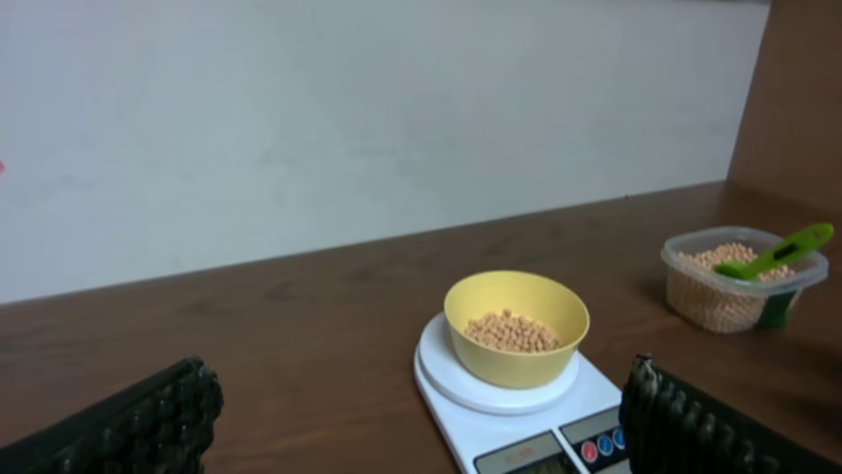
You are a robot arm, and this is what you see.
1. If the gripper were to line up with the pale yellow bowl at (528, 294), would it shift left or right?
right
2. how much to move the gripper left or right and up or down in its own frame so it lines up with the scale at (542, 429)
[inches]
3.5 inches right, 7.7 inches down
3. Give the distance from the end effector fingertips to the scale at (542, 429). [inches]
10.3 inches
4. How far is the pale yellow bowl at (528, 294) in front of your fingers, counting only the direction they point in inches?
10.5 inches
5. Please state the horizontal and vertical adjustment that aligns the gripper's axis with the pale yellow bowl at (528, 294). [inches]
3.8 inches right, 6.0 inches down
